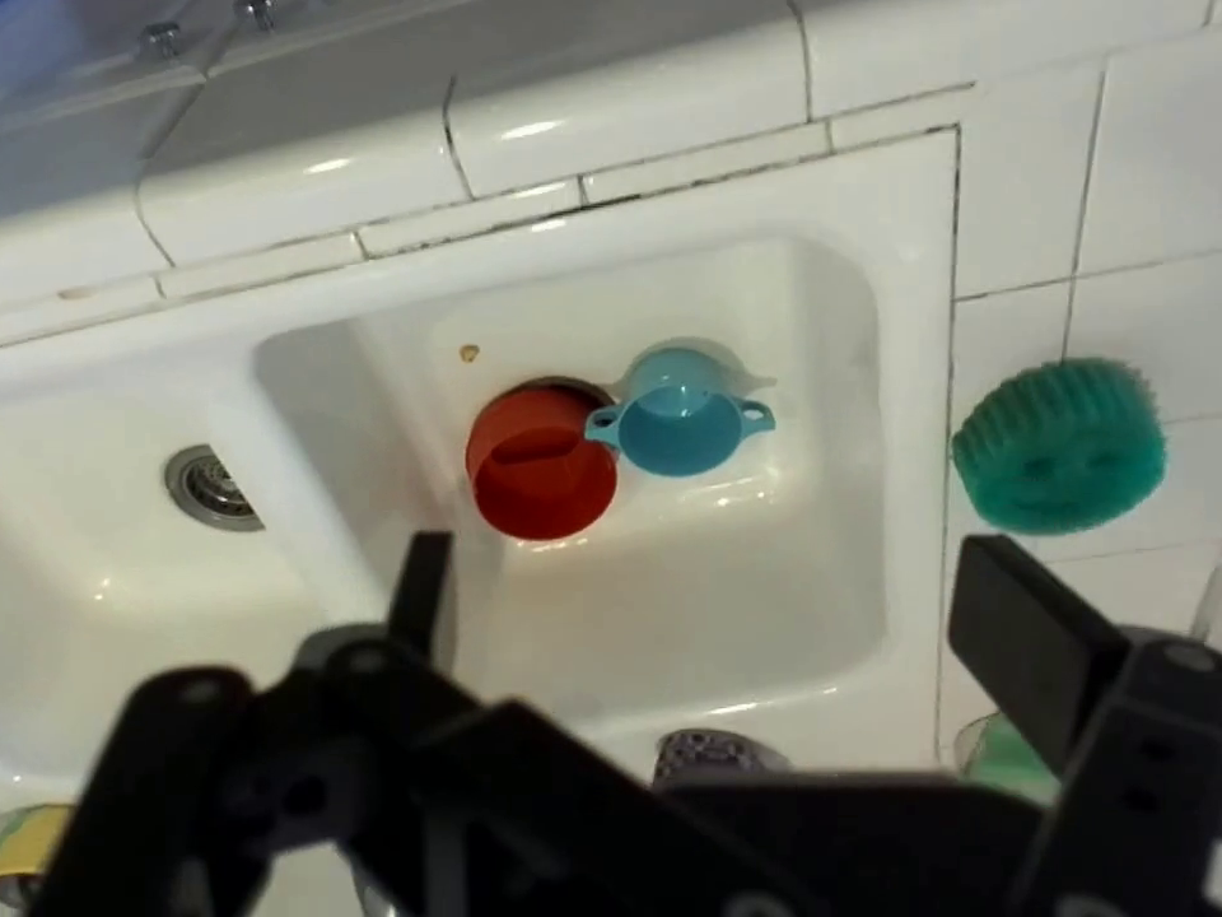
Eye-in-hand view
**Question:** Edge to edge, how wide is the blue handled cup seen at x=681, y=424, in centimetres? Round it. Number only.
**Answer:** 10

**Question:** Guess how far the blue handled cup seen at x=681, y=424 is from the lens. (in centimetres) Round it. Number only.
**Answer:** 76

